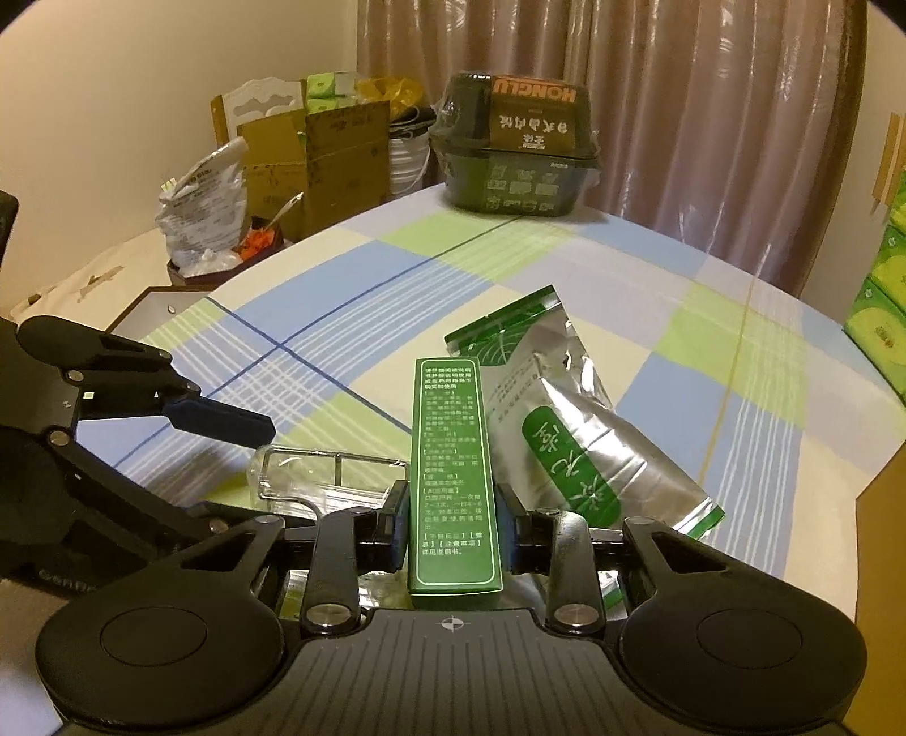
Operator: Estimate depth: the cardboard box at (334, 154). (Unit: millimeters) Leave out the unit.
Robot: 979
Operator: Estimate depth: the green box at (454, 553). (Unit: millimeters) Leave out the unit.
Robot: 120
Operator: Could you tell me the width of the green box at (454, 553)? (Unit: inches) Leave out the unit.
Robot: 1.0
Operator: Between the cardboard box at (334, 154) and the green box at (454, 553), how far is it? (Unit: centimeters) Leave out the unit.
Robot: 114.1
